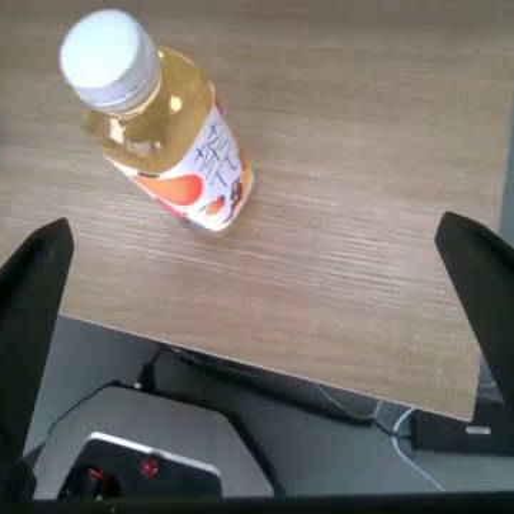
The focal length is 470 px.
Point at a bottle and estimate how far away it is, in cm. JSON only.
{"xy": [154, 123], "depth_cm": 22.6}
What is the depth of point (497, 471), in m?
0.891
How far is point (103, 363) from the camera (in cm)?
110.9
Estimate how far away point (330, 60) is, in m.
0.387
